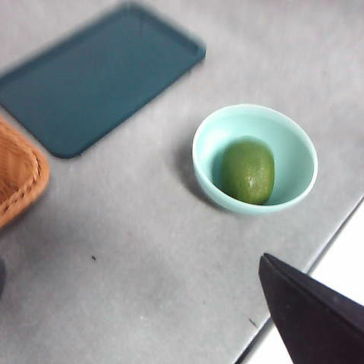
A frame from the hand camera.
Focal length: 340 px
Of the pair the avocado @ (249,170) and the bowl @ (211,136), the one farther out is the bowl.
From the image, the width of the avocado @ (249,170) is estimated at 5.1 cm.
